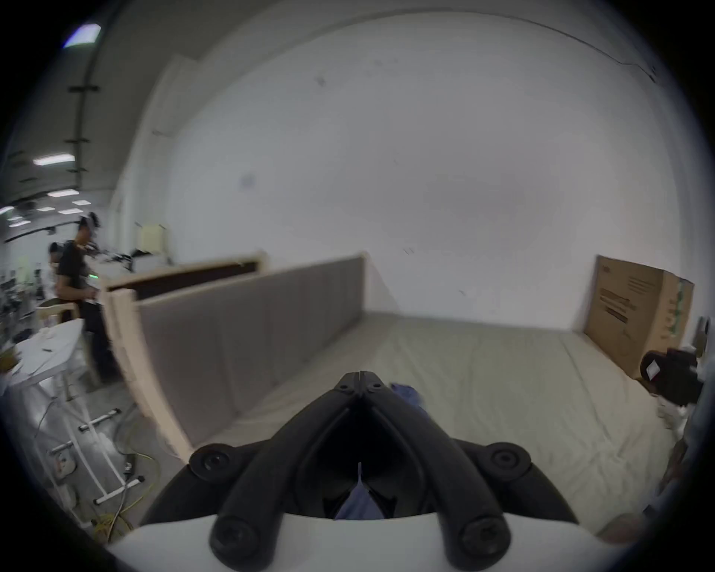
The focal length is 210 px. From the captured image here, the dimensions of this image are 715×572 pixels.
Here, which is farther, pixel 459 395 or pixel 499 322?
pixel 499 322

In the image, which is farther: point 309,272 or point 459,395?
point 309,272

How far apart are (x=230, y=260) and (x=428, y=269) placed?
51.81 inches

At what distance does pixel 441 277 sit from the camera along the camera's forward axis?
1160 mm

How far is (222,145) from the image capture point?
5.390 feet

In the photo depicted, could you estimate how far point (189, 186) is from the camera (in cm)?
200.3

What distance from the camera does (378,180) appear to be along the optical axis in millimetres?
1180

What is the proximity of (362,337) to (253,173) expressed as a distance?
1625 mm

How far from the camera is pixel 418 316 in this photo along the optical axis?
125.3 centimetres

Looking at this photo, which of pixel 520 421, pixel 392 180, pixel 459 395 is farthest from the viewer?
pixel 392 180

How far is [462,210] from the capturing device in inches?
40.76

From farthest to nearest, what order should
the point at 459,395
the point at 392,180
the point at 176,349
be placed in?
1. the point at 392,180
2. the point at 459,395
3. the point at 176,349

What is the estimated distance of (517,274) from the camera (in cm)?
97.9

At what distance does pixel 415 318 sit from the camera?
122.9cm

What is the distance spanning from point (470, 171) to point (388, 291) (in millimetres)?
866

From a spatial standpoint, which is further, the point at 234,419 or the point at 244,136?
the point at 244,136

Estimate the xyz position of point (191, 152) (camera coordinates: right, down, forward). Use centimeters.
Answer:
(-228.7, -185.6, 192.8)

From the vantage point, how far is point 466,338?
36.56 inches

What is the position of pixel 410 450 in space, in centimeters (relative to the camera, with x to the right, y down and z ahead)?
(1.7, 5.3, 5.4)

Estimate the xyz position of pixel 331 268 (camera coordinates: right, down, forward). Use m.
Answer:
(-0.108, -0.078, 0.881)

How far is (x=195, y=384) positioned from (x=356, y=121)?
158.0cm

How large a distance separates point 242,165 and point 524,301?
242.4 cm

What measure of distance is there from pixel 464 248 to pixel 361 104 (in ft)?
3.864
